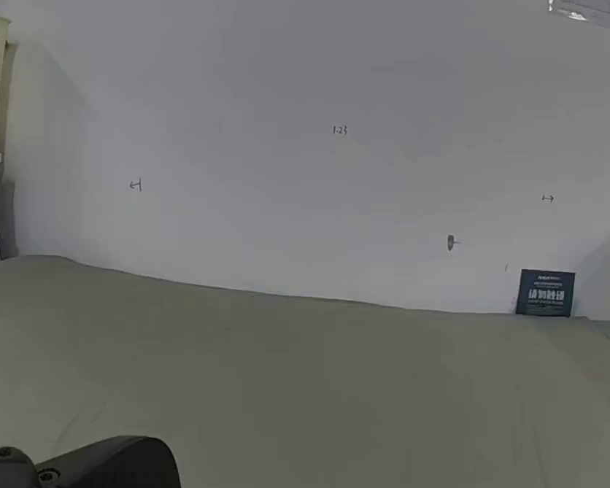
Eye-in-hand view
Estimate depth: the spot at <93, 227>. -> 1336 millimeters
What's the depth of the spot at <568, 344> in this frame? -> 790 millimeters
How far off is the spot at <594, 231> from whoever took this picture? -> 996 millimeters
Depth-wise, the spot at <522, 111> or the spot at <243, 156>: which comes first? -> the spot at <522, 111>
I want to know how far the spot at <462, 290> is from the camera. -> 1109 millimeters
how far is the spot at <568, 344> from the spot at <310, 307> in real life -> 641 millimeters
